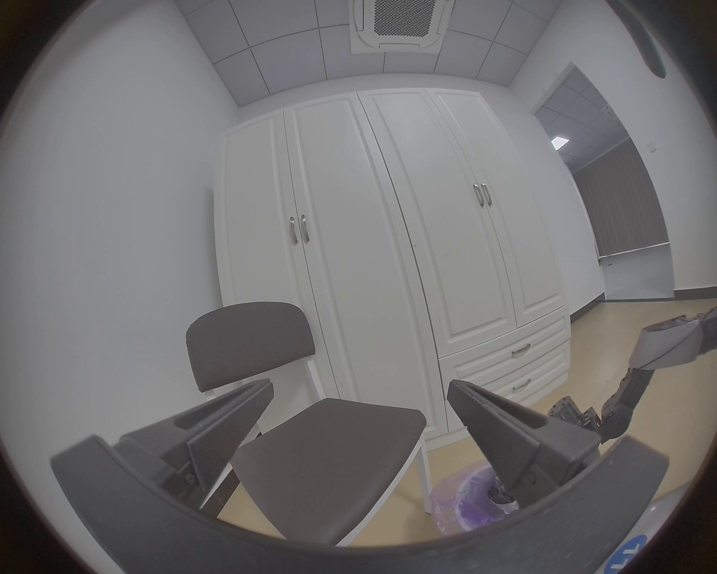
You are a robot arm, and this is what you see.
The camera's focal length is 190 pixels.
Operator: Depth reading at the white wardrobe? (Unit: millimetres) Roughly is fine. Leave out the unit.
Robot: 714
